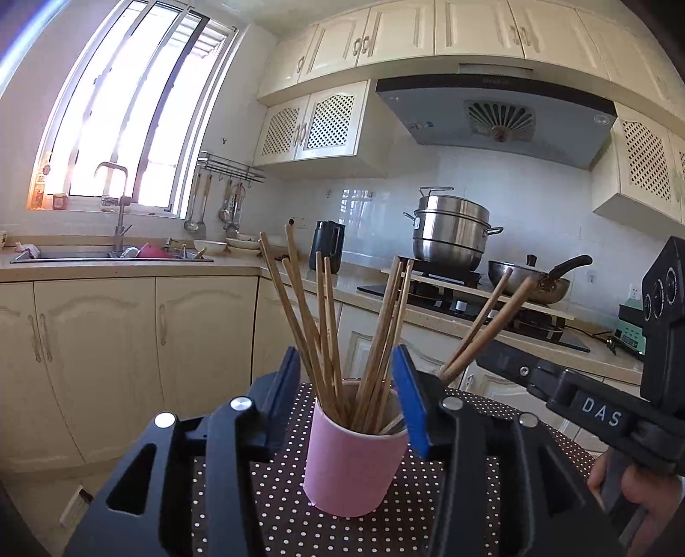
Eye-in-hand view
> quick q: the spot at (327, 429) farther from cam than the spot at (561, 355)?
no
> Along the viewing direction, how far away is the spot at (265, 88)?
about 122.2 centimetres
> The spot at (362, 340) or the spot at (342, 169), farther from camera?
the spot at (342, 169)
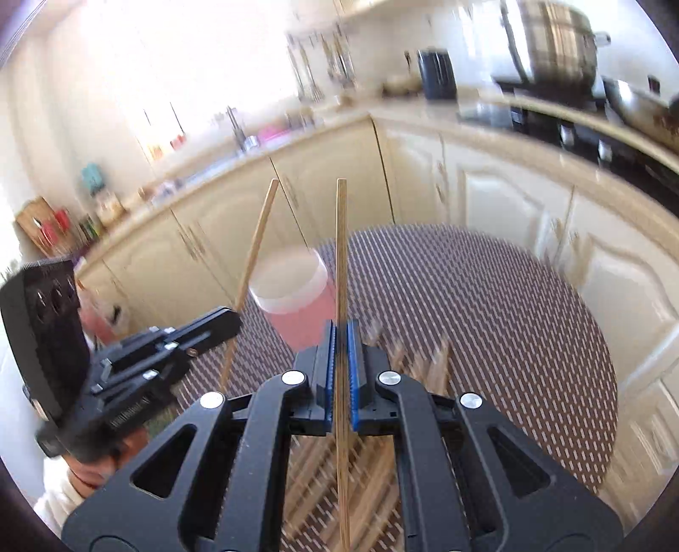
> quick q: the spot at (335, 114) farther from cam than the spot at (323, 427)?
yes
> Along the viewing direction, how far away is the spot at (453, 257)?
about 35.3 centimetres
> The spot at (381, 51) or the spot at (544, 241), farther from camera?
the spot at (381, 51)
